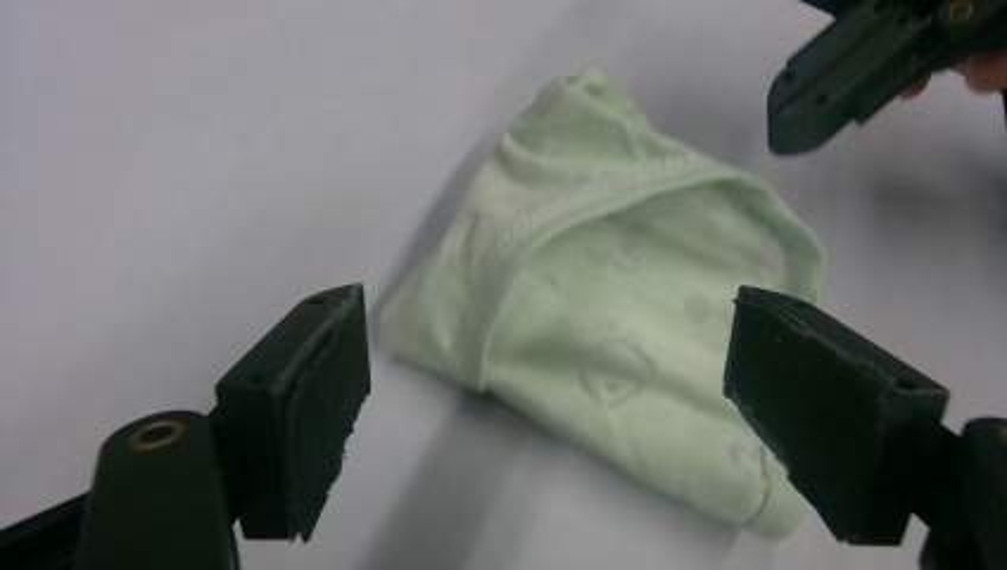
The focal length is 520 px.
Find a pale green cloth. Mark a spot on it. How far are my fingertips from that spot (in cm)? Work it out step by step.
Where the fingertips would meet: at (547, 319), depth ≈ 11.4 cm
Pale green cloth: at (564, 307), depth ≈ 15.2 cm
Forward = object depth - fingertip depth = 15.2 - 11.4 = 3.8 cm
Right of the fingertips ≈ 0.8 cm
Down from the fingertips ≈ -0.1 cm
Straight-line distance = √(forward² + right² + down²) = √(3.8² + 0.8² + (-0.1)²) = 3.9 cm
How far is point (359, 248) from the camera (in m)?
0.176
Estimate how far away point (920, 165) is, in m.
0.293
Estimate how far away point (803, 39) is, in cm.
34.0
